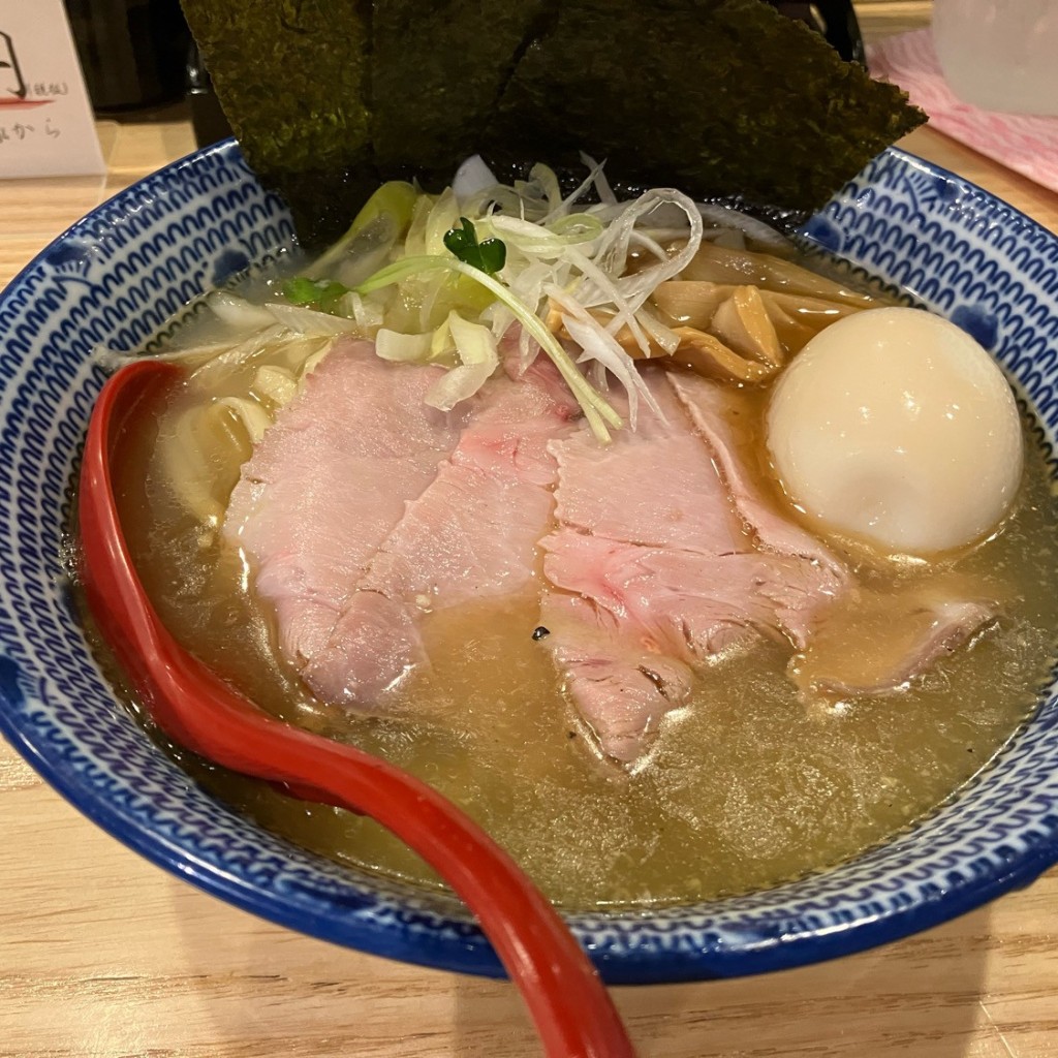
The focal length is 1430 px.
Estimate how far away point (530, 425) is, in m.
0.288
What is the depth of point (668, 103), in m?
0.309
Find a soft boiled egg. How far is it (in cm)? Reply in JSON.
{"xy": [896, 433], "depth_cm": 26.9}
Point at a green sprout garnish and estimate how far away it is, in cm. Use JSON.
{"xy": [475, 249], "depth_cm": 29.4}
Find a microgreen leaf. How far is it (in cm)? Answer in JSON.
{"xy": [314, 293], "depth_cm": 31.0}
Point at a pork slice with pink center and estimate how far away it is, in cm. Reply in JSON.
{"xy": [453, 538], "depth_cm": 26.6}
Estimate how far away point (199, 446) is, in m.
0.286
